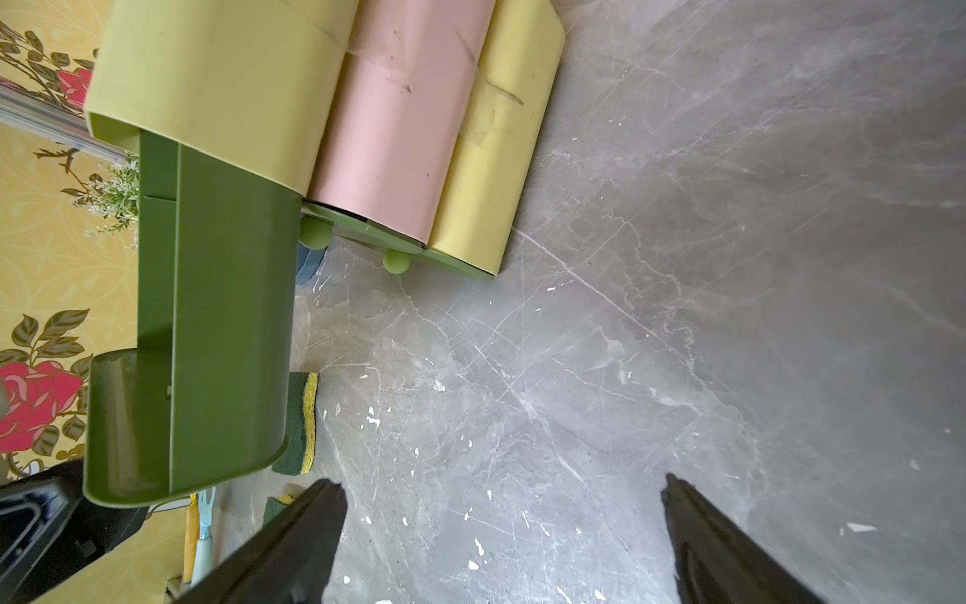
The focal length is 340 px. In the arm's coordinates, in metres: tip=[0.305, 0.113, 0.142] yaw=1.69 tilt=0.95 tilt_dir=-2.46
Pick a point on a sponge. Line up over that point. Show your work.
Sponge: at (293, 464)
Going straight down, the gripper lands at: (635, 456)
Gap right in the picture ≈ -0.387 m
Gap up in the picture ≈ -0.032 m
Picture right, in the arm's axes = (cos(yaw), sin(yaw)) = (cos(1.69), sin(1.69)) = (-0.119, 0.993)
Picture up, in the arm's axes = (-sin(yaw), cos(yaw)) = (-0.993, -0.119)
Move = gap right · picture right + gap up · picture up = -0.387 · (-0.119, 0.993) + (-0.032) · (-0.993, -0.119) = (0.078, -0.380) m
New position = tip + move = (0.305, 0.113) + (0.078, -0.380) = (0.383, -0.267) m
Length of the move = √(0.078² + (-0.380)²) = 0.388 m
Lined up before the move (within 0.02 m)? 0.388 ≥ 0.02, so no
